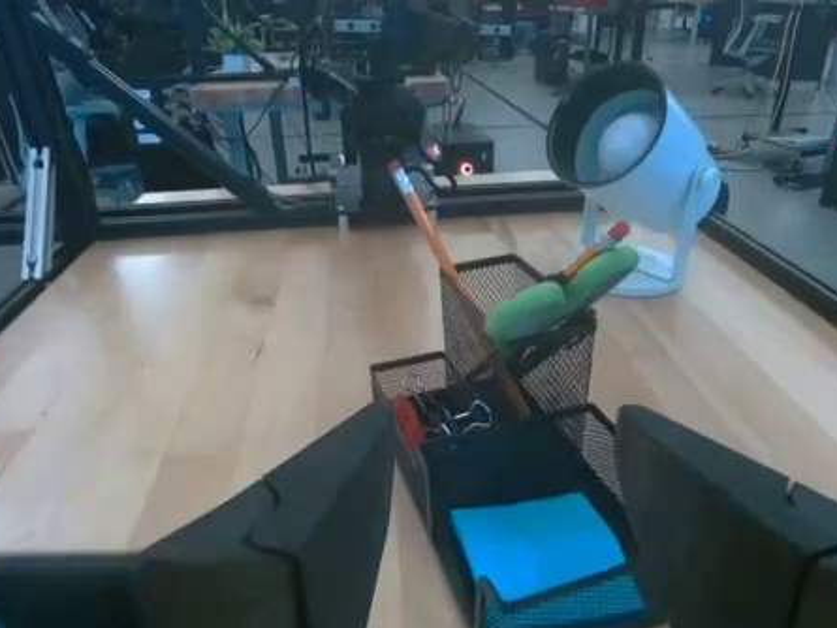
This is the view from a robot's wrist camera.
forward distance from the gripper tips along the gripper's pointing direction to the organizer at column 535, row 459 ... 7.8 inches
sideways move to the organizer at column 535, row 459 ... 1.3 inches to the right
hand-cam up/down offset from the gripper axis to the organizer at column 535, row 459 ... 4.9 inches down
